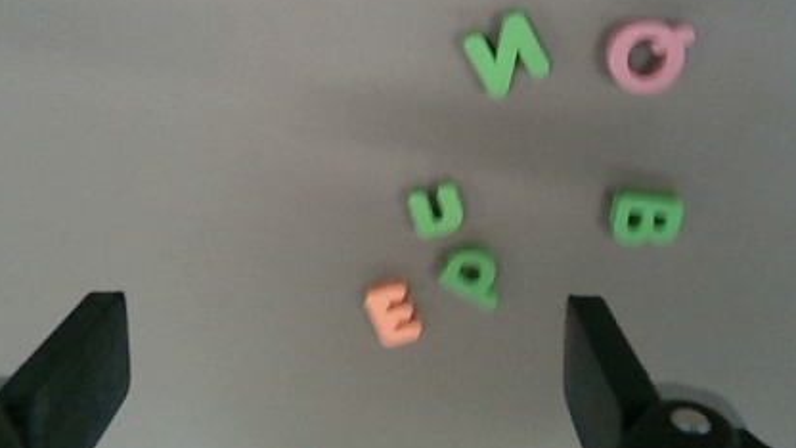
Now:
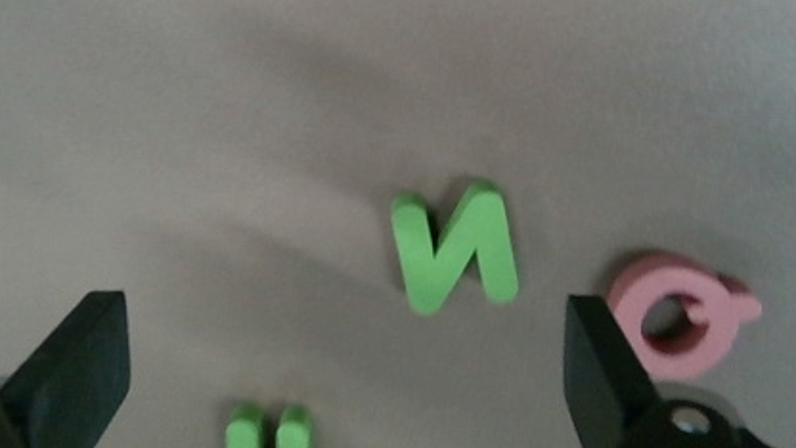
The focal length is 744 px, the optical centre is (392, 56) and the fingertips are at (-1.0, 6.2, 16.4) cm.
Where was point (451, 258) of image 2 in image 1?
[505, 59]
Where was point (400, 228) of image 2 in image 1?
[471, 51]
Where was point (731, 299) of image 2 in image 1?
[675, 32]
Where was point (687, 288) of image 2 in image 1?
[647, 32]
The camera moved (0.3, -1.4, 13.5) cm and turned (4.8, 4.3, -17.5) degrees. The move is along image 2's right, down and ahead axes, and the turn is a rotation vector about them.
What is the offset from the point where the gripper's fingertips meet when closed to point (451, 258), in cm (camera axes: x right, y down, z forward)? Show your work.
Same point in image 1: (505, 59)
Lens distortion: small
Corrected for the turn = (505, 59) rotated by (-4.8, -4.3, 17.5) degrees = (434, 146)
Disparity in y = 146 - 258 = -112 px
Pixels from centre = 146 - 56 = 90 px
Depth = (focal length * move down - pixels from centre * move ahead) / disparity = (744 * (-1.4) - 90 * 13.5) / (-112) = (-1041.6 - 1215) / (-112) = -2256.6 / (-112) = 20.1 cm
Right of the camera = (x - centre x) * depth / focal length = (451 - 392) * 20.1 / 744 = 1.6 cm
Down from the camera = (y - centre y) * depth / focal length = (258 - 56) * 20.1 / 744 = 5.5 cm
Offset = (right, down, depth) - fingertips = (1.6, 5.5, 20.1) - (-1.0, 6.2, 16.4) = (2.6, -0.7, 3.7) cm
Is that point where the fingertips would close? no
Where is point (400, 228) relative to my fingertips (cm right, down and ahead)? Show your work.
Same point in image 1: (471, 51)
Lens distortion: small
Corrected for the turn = (471, 51) rotated by (-4.8, -4.3, 17.5) degrees = (404, 128)
Disparity in y = 128 - 228 = -100 px
Pixels from centre = 128 - 56 = 72 px
Depth = (focal length * move down - pixels from centre * move ahead) / disparity = (744 * (-1.4) - 72 * 13.5) / (-100) = (-1041.6 - 972) / (-100) = -2013.6 / (-100) = 20.1 cm
Right of the camera = (x - centre x) * depth / focal length = (400 - 392) * 20.1 / 744 = 0.2 cm
Down from the camera = (y - centre y) * depth / focal length = (228 - 56) * 20.1 / 744 = 4.6 cm
Offset = (right, down, depth) - fingertips = (0.2, 4.6, 20.1) - (-1.0, 6.2, 16.4) = (1.2, -1.6, 3.7) cm
Is that point where the fingertips would close? no
